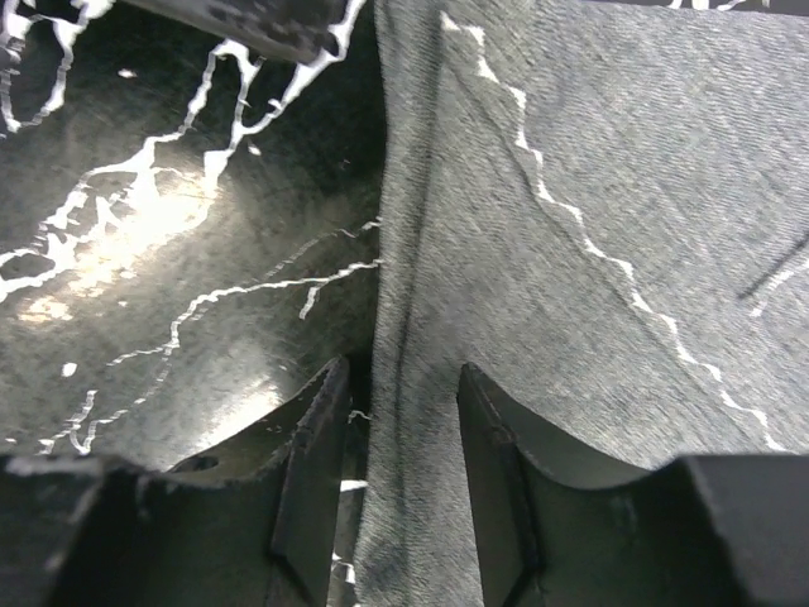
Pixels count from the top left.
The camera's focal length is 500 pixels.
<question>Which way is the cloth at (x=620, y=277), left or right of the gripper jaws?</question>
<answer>Right</answer>
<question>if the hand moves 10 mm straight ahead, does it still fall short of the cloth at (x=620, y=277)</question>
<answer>Yes</answer>
